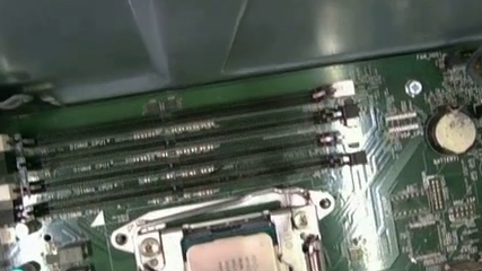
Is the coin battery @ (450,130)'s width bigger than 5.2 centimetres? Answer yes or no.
No.
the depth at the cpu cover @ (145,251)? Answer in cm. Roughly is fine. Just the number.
20
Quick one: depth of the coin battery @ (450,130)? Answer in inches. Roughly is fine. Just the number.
8
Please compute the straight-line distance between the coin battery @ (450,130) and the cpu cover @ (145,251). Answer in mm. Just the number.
150
